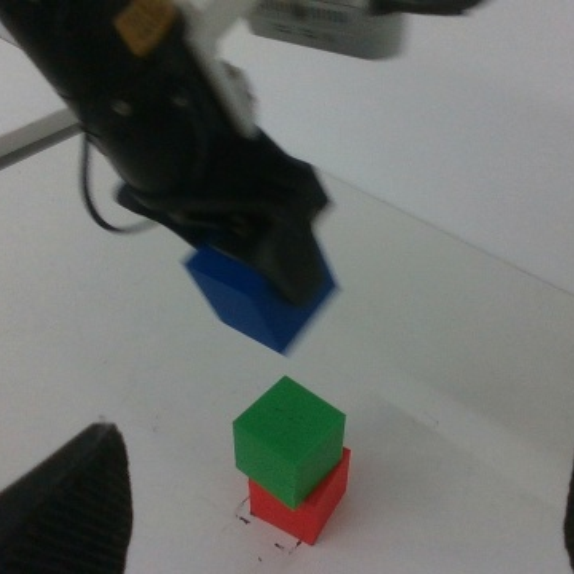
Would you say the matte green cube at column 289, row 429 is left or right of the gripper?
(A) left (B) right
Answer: (A) left
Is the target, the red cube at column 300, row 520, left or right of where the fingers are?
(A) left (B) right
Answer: (A) left
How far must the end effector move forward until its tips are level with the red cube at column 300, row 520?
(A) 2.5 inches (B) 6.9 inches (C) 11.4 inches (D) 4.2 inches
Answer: (C) 11.4 inches
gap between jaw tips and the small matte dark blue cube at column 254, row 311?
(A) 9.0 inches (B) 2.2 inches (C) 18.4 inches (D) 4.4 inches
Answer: (A) 9.0 inches
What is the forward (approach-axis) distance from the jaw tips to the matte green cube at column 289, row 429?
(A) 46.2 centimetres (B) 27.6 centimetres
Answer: (B) 27.6 centimetres
